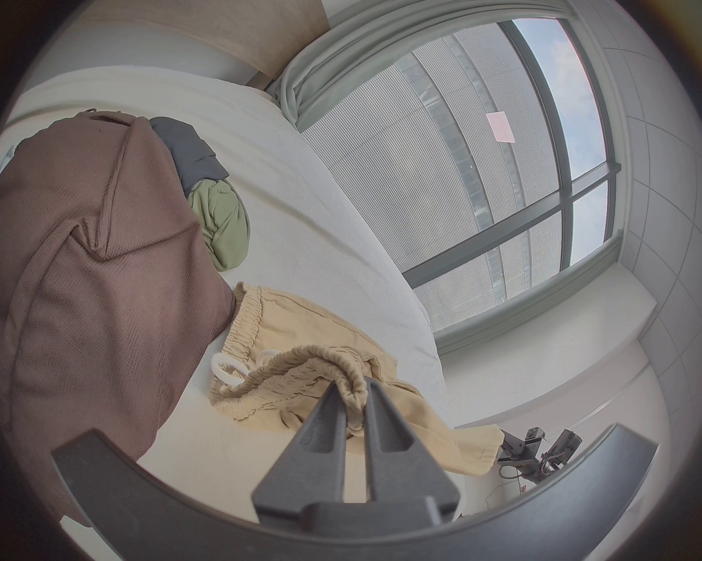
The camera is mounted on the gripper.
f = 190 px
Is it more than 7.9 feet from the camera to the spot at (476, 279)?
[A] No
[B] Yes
[A]
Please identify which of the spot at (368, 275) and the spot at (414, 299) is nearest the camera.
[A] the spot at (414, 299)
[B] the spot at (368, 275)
[B]
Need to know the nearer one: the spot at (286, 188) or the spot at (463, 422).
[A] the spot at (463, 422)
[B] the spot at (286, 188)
[B]
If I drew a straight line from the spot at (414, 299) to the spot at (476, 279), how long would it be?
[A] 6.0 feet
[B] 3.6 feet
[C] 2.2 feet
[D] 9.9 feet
[C]
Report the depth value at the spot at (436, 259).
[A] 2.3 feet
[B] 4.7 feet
[B]
